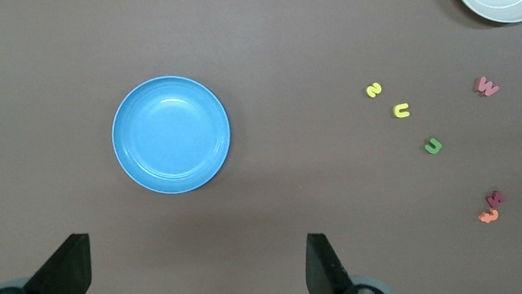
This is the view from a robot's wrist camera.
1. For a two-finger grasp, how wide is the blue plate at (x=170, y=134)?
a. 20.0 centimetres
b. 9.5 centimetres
a
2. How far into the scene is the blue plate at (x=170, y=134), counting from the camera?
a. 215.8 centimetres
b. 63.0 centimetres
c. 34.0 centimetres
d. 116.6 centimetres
b
